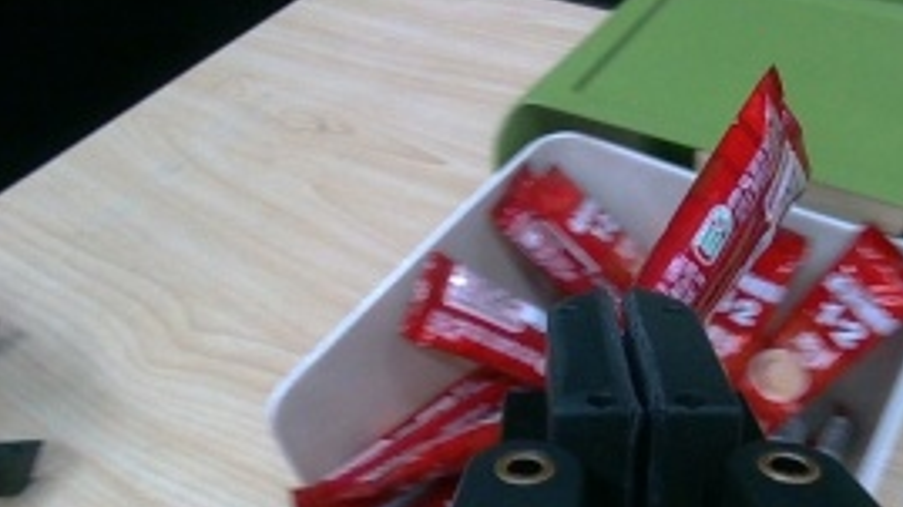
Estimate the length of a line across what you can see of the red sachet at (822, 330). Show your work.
True span ≈ 2.0 cm
Edge pixels: (800, 308), (852, 360)
Apparent span = √((852 − 800)² + (360 − 308)²) = 74 px
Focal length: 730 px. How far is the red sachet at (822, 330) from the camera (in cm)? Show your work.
Distance from the camera = focal length × true span ÷ apparent span = 730 × 2.0 ÷ 74 = 19.7 cm
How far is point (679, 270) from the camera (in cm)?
14.6
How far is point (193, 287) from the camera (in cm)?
37.4
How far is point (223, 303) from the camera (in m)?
0.365
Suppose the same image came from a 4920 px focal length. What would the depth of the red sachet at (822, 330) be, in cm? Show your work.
Distance from the camera = focal length × true span ÷ apparent span = 4920 × 2.0 ÷ 74 = 133.0 cm
